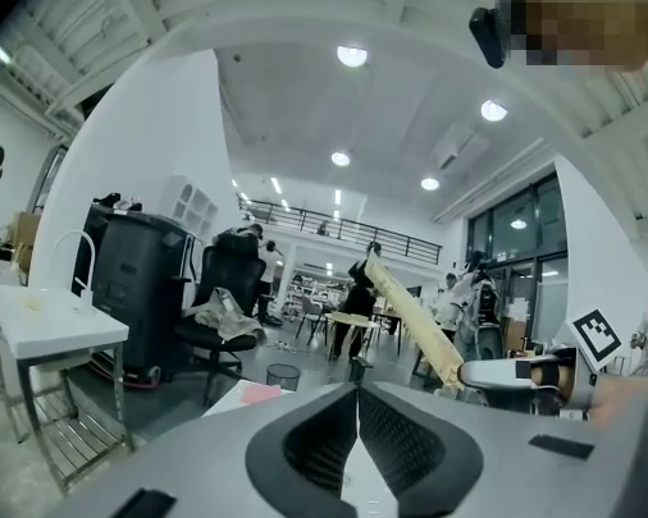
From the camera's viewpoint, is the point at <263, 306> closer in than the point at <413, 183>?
yes
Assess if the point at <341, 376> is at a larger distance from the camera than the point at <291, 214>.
no
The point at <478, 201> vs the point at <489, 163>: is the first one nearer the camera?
no
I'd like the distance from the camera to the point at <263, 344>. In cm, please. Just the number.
129
